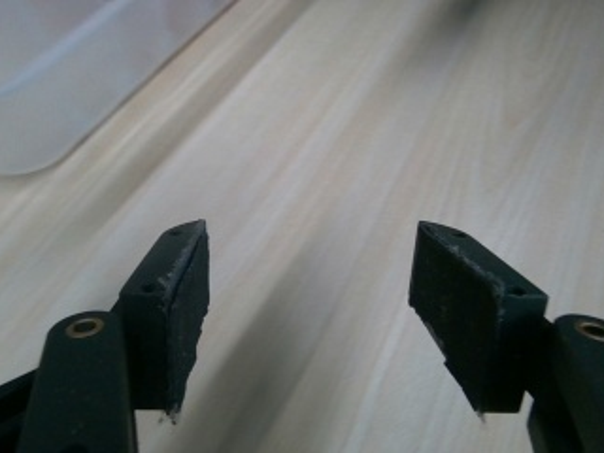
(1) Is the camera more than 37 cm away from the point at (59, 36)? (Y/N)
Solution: N
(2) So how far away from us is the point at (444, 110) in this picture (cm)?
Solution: Around 20.1 cm
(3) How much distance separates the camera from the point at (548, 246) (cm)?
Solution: Around 18.1 cm
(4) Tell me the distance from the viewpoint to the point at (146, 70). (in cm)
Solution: Around 16.4 cm
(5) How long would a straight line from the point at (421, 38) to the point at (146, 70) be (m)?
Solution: Around 0.142 m
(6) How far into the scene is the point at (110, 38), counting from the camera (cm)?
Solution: Around 12.9 cm
